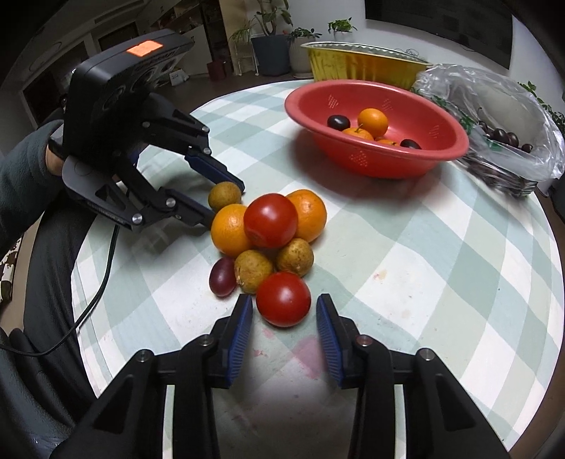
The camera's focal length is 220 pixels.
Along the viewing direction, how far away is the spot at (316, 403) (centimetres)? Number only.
10.0
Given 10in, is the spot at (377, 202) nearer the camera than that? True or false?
True
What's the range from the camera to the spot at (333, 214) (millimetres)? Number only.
171
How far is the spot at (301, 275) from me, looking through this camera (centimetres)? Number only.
13.6
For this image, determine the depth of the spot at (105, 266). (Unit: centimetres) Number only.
16.7
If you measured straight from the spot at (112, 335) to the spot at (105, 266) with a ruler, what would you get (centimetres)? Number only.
7.8
